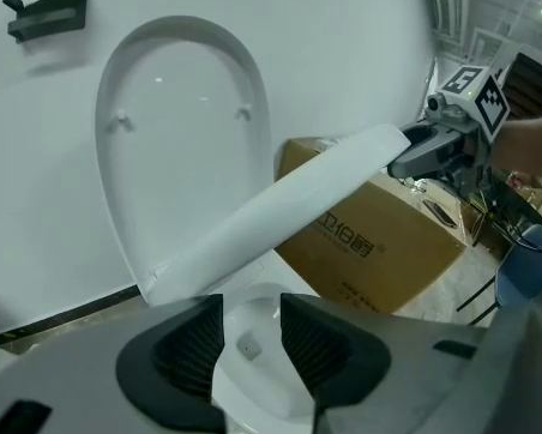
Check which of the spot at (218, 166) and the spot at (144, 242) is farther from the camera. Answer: spot at (218, 166)
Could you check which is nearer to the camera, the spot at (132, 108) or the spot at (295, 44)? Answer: spot at (132, 108)
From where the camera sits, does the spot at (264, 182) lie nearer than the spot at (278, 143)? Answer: yep
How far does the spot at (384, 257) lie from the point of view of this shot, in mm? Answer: 637
